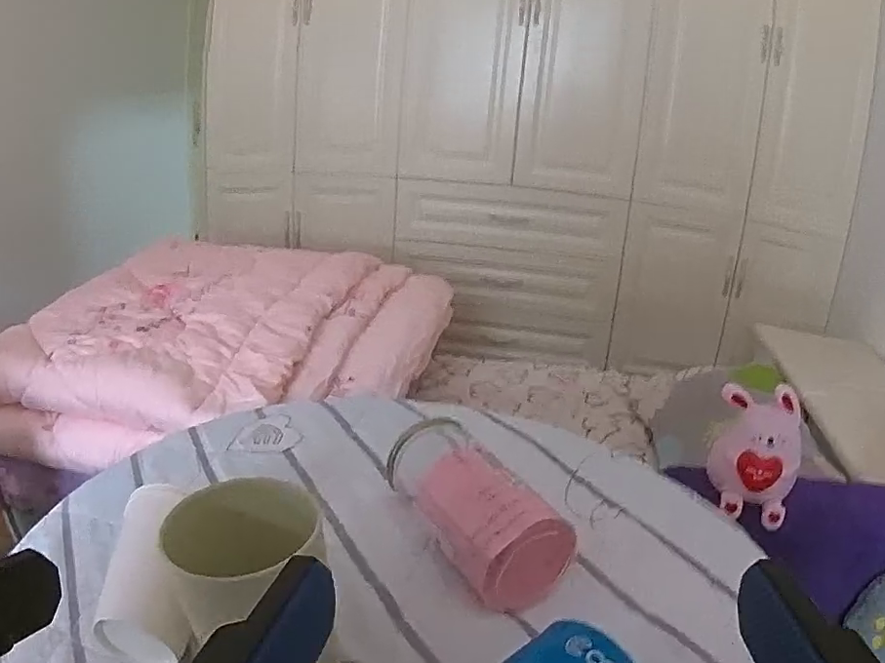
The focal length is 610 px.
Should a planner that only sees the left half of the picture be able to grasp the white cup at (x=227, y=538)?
yes
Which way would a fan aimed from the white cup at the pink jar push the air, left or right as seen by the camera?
right
